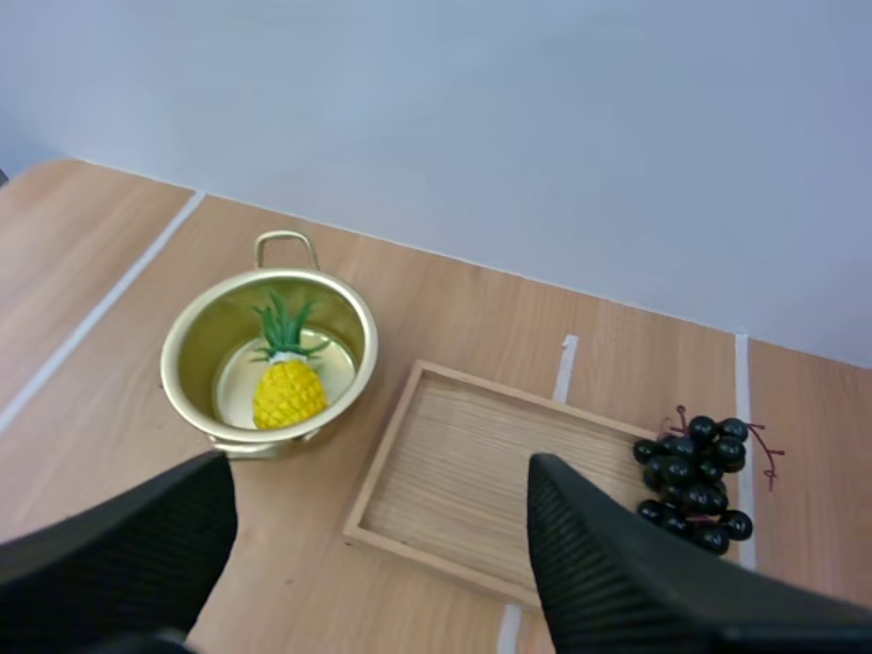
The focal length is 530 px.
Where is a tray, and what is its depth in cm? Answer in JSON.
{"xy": [440, 504], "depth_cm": 40.8}
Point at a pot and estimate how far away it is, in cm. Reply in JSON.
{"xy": [210, 375], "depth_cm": 45.0}
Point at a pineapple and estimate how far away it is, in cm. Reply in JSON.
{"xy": [289, 395], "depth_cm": 40.5}
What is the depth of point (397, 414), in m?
0.434
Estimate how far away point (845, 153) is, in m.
0.361
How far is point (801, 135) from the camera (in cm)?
36.1
